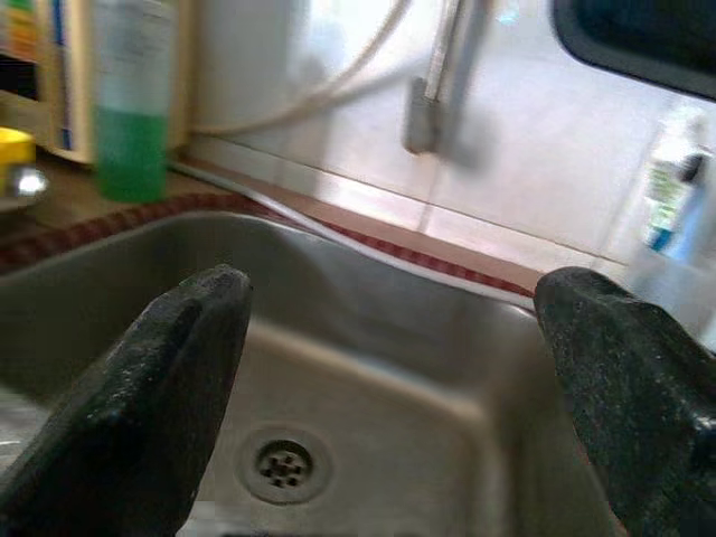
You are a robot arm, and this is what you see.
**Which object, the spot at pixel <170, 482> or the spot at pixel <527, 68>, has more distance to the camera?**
the spot at pixel <527, 68>

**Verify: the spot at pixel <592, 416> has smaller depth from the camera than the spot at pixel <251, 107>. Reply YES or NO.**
YES

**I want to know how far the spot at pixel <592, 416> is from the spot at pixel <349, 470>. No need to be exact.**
14 inches

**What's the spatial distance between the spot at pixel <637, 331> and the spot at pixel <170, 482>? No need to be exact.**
3 inches

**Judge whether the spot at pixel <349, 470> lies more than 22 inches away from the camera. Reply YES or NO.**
NO

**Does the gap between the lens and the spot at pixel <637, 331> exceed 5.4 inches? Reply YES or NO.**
NO

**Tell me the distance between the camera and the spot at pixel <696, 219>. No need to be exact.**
14 inches

